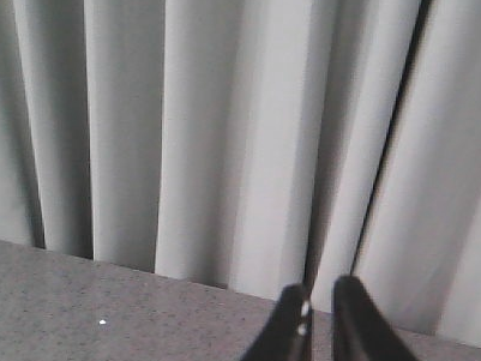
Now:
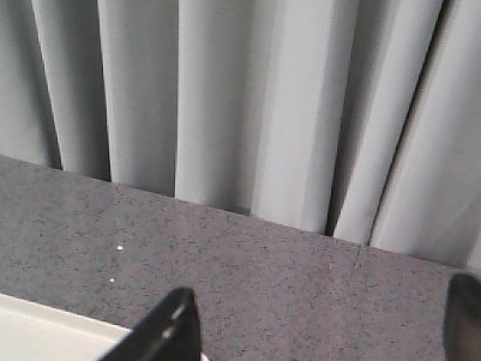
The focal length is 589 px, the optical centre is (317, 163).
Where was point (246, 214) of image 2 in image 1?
[224, 288]
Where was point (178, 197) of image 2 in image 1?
[158, 272]
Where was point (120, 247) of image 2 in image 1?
[102, 322]
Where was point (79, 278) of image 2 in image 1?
[62, 352]
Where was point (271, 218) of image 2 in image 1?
[249, 291]
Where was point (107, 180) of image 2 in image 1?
[89, 258]
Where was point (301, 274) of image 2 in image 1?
hidden
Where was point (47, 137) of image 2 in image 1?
[32, 217]
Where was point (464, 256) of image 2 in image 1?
[435, 322]
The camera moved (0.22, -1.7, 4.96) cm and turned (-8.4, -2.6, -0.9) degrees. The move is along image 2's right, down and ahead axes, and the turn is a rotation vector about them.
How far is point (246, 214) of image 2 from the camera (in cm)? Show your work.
Match in image 1: (224, 288)
Lens distortion: small
Without the rotation = (224, 288) rotated by (8.4, 2.6, 0.9) degrees = (252, 198)
Shift in y = 198 − 214 = -16 px
Pixels from centre = 198 − 163 = 35 px
Depth = (focal length × move down − pixels from centre × move ahead) ÷ shift = (589 × (-1.7) − 35 × 4.96) ÷ (-16) = (-1001.3 − 173.6) ÷ (-16) = -1174.9 ÷ (-16) = 73.4 cm
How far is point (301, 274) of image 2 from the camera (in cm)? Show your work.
Match in image 1: hidden, so can't triangulate
Estimated depth ≈ 62.5 cm
